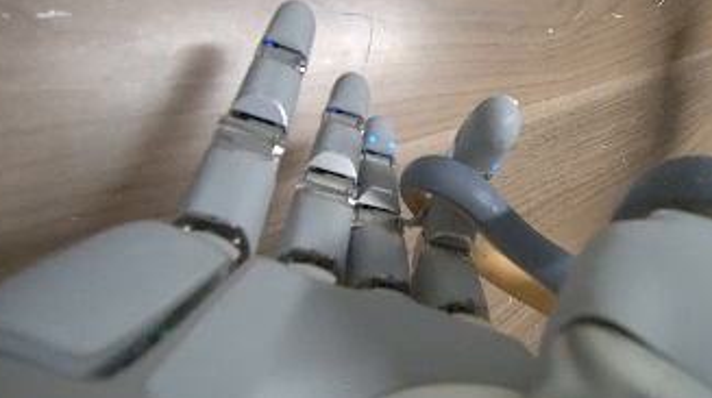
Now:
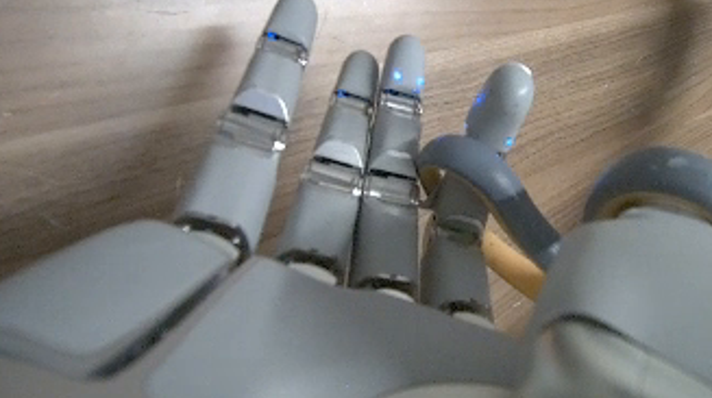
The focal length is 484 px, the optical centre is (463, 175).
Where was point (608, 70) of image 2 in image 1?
[606, 132]
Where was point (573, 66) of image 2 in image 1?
[574, 131]
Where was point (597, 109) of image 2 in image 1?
[597, 170]
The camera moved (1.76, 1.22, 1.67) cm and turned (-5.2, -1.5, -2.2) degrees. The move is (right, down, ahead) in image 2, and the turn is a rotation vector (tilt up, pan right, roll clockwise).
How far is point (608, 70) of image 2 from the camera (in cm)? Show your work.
Match in image 1: (606, 132)
Lens distortion: small, but non-square pixels can throw off triangulation
Depth ≈ 38.4 cm
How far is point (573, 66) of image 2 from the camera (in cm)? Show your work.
Match in image 1: (574, 131)
Lens distortion: small, but non-square pixels can throw off triangulation
Depth ≈ 35.5 cm
